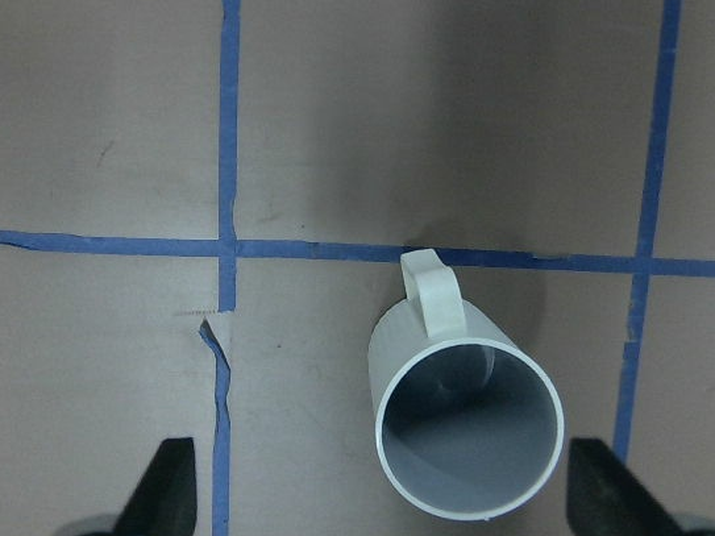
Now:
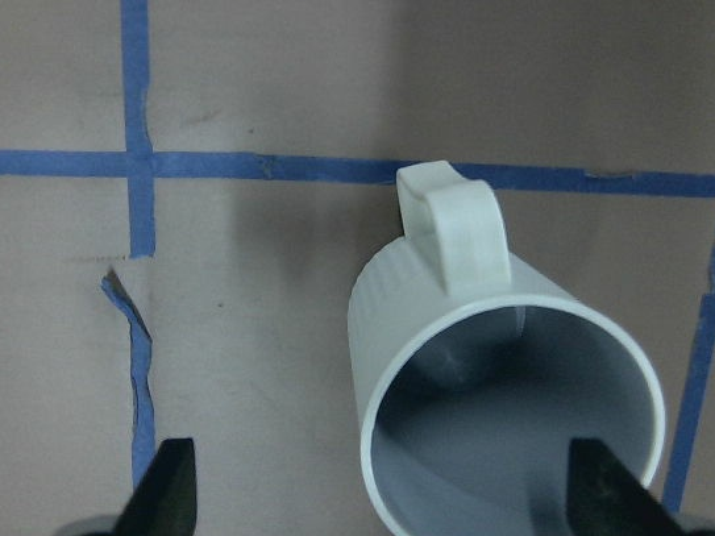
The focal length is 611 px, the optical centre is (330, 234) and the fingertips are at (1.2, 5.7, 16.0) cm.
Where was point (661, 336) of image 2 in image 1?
[597, 373]
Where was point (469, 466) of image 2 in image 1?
[451, 459]
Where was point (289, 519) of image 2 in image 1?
[325, 508]
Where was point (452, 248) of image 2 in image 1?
[430, 308]
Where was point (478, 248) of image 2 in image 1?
[446, 308]
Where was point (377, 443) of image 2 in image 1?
[387, 437]
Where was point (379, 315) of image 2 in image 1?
[386, 351]
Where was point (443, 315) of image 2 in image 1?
[423, 349]
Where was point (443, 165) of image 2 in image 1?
[429, 251]
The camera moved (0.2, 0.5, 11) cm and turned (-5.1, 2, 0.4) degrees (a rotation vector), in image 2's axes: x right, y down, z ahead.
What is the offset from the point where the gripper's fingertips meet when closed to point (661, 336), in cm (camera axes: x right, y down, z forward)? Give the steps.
Match in image 1: (597, 373)
Lens distortion: small
With the camera's turn undone = (597, 373) rotated by (5.1, -2, -0.4) degrees = (569, 313)
Parallax in x = 569 − 661 = -92 px
Pixels from centre = 569 − 330 = 239 px
Depth = (focal length × move right − pixels from centre × move ahead) ÷ parallax = (611 × 0.2 − 239 × 11) ÷ (-92) = (122.2 − 2629) ÷ (-92) = -2506.8 ÷ (-92) = 27.2 cm
Right of the camera = (x − centre x) × depth ÷ focal length = (661 − 330) × 27.2 ÷ 611 = 14.7 cm
Down from the camera = (y − centre y) × depth ÷ focal length = (336 − 234) × 27.2 ÷ 611 = 4.5 cm
Offset = (right, down, depth) − fingertips = (14.7, 4.5, 27.2) − (1.2, 5.7, 16.0) = (13.5, -1.2, 11.2) cm
Between the fingers? no
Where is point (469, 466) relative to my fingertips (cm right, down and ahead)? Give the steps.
Match in image 1: (451, 459)
Lens distortion: small
With the camera's turn undone = (451, 459) rotated by (5.1, -2, -0.4) degrees = (427, 397)
Parallax in y = 397 − 466 = -69 px
Pixels from centre = 397 − 234 = 163 px
Depth = (focal length × move down − pixels from centre × move ahead) ÷ parallax = (611 × 0.5 − 163 × 11) ÷ (-69) = (305.5 − 1793) ÷ (-69) = -1487.5 ÷ (-69) = 21.6 cm
Right of the camera = (x − centre x) × depth ÷ focal length = (469 − 330) × 21.6 ÷ 611 = 4.9 cm
Down from the camera = (y − centre y) × depth ÷ focal length = (466 − 234) × 21.6 ÷ 611 = 8.2 cm
Offset = (right, down, depth) − fingertips = (4.9, 8.2, 21.6) − (1.2, 5.7, 16.0) = (3.7, 2.5, 5.6) cm
Between the fingers? no
